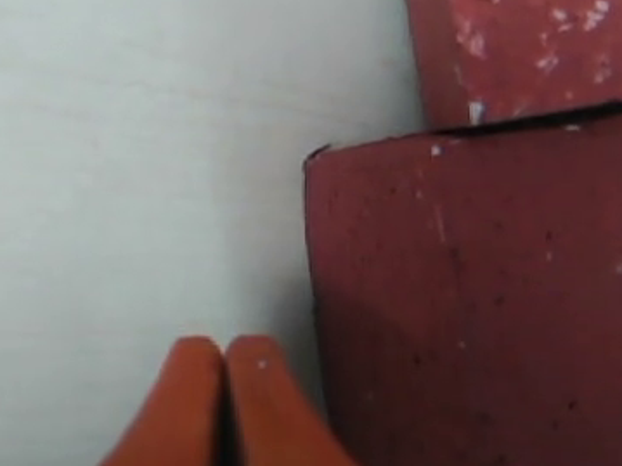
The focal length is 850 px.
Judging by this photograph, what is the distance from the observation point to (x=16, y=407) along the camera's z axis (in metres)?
0.152

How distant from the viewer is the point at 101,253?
0.157 meters

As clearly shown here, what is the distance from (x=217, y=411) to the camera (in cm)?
9.6

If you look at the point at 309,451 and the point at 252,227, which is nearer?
the point at 309,451

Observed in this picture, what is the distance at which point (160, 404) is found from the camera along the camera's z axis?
0.313 ft

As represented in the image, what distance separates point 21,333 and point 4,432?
0.058 ft

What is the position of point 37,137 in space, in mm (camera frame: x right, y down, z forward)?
(-50, -17, 151)

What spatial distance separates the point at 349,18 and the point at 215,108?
0.036m

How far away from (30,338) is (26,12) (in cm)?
5.9

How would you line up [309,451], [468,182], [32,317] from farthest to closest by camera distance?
[32,317]
[468,182]
[309,451]

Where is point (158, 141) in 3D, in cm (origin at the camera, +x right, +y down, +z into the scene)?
(-2.9, -1.8, 16.1)

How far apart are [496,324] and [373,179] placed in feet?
0.104

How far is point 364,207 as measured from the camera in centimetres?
15.0

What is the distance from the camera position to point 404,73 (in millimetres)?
186

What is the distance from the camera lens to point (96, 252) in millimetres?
157

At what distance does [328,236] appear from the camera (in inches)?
6.51

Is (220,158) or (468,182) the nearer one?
(468,182)
